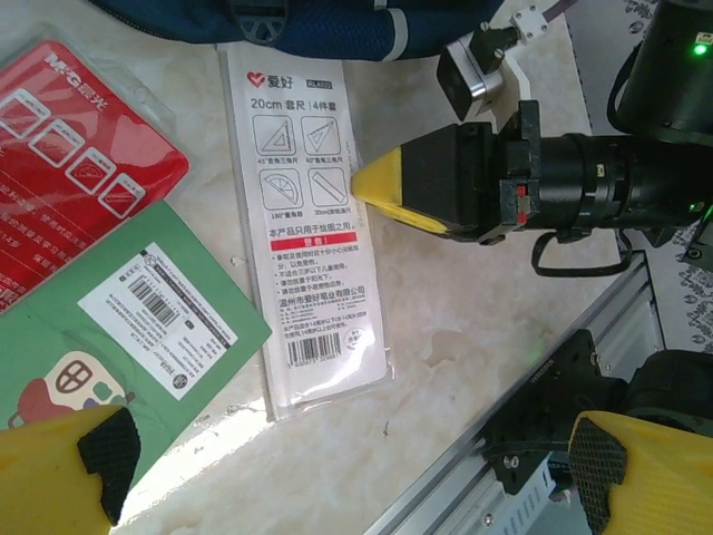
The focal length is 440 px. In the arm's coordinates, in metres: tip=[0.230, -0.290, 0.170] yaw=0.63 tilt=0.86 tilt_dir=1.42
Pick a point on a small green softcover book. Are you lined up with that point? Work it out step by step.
Small green softcover book: at (123, 334)
Spot straight below the gripper: (162, 372)
Offset right in the picture ≈ -0.017 m
Offset up in the picture ≈ 0.017 m
Picture right, in the arm's axes = (cos(yaw), sin(yaw)) = (cos(0.63), sin(0.63)) = (0.808, 0.589)
Picture up, in the arm's axes = (-sin(yaw), cos(yaw)) = (-0.589, 0.808)
Move = offset right × picture right + offset up × picture up = -0.017 × (0.808, 0.589) + 0.017 × (-0.589, 0.808) = (-0.024, 0.004) m
Goal = tip + move = (0.230, -0.290) + (-0.024, 0.004) = (0.206, -0.286) m
Distance to move = √((-0.024)² + 0.004²) = 0.024 m
Lined up (within 0.02 m)? 0.024 ≥ 0.02, so no
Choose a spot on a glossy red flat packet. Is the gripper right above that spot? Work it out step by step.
Glossy red flat packet: at (78, 145)
Spot straight below the gripper: (162, 372)
Offset right in the picture ≈ -0.039 m
Offset up in the picture ≈ 0.101 m
Picture right, in the arm's axes = (cos(yaw), sin(yaw)) = (cos(0.63), sin(0.63)) = (0.808, 0.589)
Picture up, in the arm's axes = (-sin(yaw), cos(yaw)) = (-0.589, 0.808)
Move = offset right × picture right + offset up × picture up = -0.039 × (0.808, 0.589) + 0.101 × (-0.589, 0.808) = (-0.091, 0.059) m
Goal = tip + move = (0.230, -0.290) + (-0.091, 0.059) = (0.139, -0.231) m
Distance to move = √((-0.091)² + 0.059²) = 0.108 m
Lined up (within 0.02 m)? 0.108 ≥ 0.02, so no
